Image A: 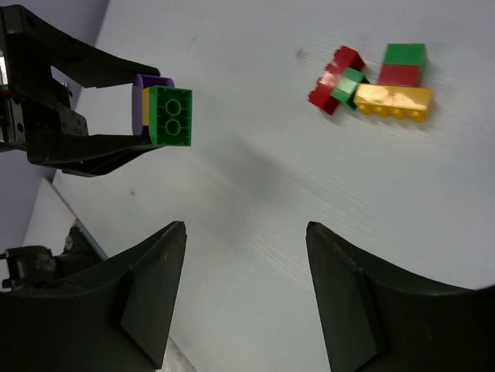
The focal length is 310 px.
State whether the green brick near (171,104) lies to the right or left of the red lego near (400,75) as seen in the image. Left.
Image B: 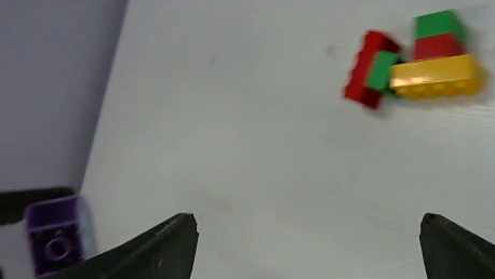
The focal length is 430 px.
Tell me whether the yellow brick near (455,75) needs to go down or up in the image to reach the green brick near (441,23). Up.
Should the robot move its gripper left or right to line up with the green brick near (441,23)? Right.
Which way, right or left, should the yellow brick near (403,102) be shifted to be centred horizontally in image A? Left.
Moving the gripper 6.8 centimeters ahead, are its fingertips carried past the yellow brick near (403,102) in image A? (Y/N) N.
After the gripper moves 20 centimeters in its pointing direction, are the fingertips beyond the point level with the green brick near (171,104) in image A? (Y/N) Y.
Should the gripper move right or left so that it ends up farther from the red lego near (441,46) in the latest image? Left.
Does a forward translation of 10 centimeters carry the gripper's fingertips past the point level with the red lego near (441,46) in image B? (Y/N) N.
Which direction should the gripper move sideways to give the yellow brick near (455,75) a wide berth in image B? Left.
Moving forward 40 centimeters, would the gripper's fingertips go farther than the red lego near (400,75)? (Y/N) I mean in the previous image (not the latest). Y.
